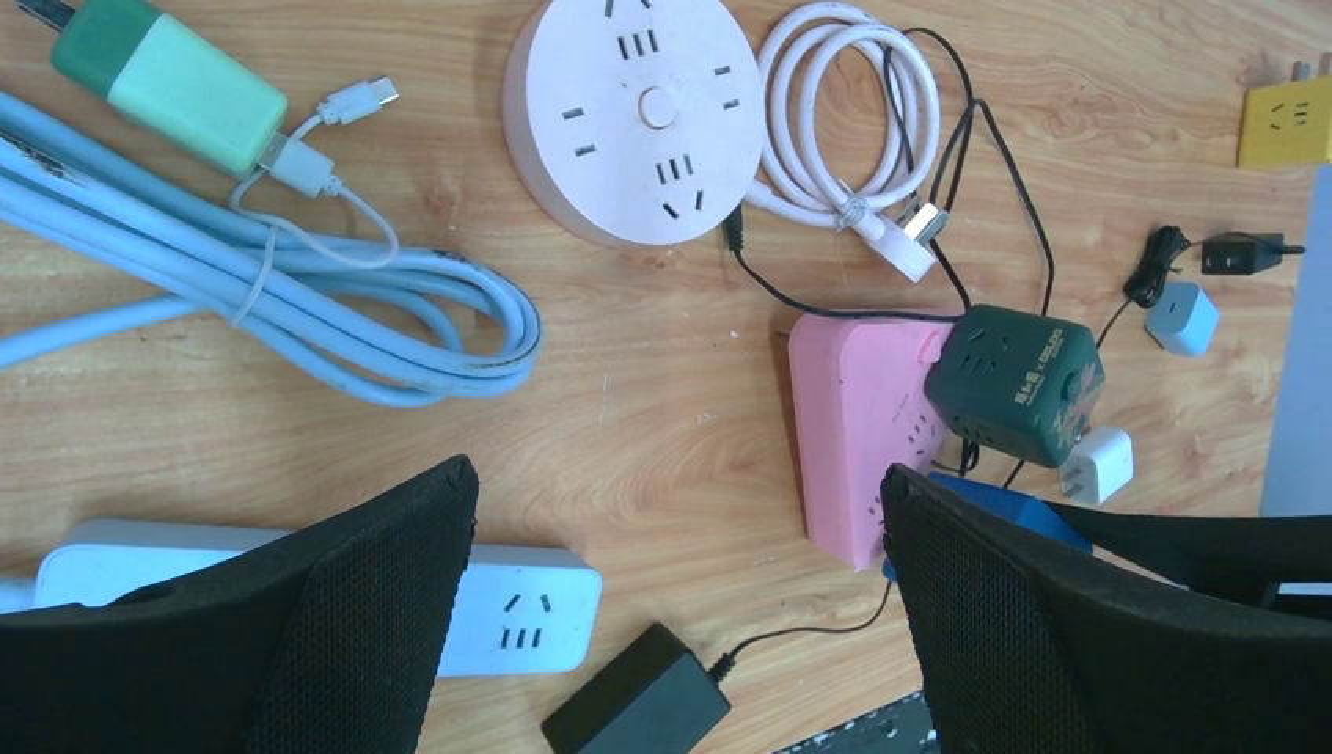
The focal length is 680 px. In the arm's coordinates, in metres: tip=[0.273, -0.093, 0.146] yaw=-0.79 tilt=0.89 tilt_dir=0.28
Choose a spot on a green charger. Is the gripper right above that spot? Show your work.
Green charger: pixel (126, 51)
Spot straight below the gripper: (502, 390)
Gap right in the image ≈ -0.104 m
Gap up in the image ≈ 0.095 m
Image right, in the arm's axes = (cos(yaw), sin(yaw)) = (cos(-0.79), sin(-0.79)) = (0.704, -0.710)
Image up, in the arm's axes = (-sin(yaw), cos(yaw)) = (0.710, 0.704)
Move = gap right · image right + gap up · image up = -0.104 · (0.704, -0.710) + 0.095 · (0.710, 0.704) = (-0.006, 0.141) m
New position = tip + move = (0.273, -0.093) + (-0.006, 0.141) = (0.267, 0.048) m
Length of the move = √((-0.006)² + 0.141²) = 0.141 m
Lined up (within 0.02 m)? 0.141 ≥ 0.02, so no
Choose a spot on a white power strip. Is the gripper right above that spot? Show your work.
White power strip: pixel (530, 588)
Spot straight below the gripper: (502, 390)
Gap right in the image ≈ 0.002 m
Gap up in the image ≈ -0.073 m
Image right, in the arm's axes = (cos(yaw), sin(yaw)) = (cos(-0.79), sin(-0.79)) = (0.704, -0.710)
Image up, in the arm's axes = (-sin(yaw), cos(yaw)) = (0.710, 0.704)
Move = gap right · image right + gap up · image up = 0.002 · (0.704, -0.710) + (-0.073) · (0.710, 0.704) = (-0.050, -0.053) m
New position = tip + move = (0.273, -0.093) + (-0.050, -0.053) = (0.223, -0.146) m
Length of the move = √((-0.050)² + (-0.053)²) = 0.073 m
Lined up (within 0.02 m)? 0.073 ≥ 0.02, so no
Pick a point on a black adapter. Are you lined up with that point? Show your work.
Black adapter: pixel (649, 706)
Spot straight below the gripper: (502, 390)
Gap right in the image ≈ 0.054 m
Gap up in the image ≈ -0.137 m
Image right, in the arm's axes = (cos(yaw), sin(yaw)) = (cos(-0.79), sin(-0.79)) = (0.704, -0.710)
Image up, in the arm's axes = (-sin(yaw), cos(yaw)) = (0.710, 0.704)
Move = gap right · image right + gap up · image up = 0.054 · (0.704, -0.710) + (-0.137) · (0.710, 0.704) = (-0.059, -0.135) m
New position = tip + move = (0.273, -0.093) + (-0.059, -0.135) = (0.214, -0.228) m
Length of the move = √((-0.059)² + (-0.135)²) = 0.147 m
Lined up (within 0.02 m)? 0.147 ≥ 0.02, so no
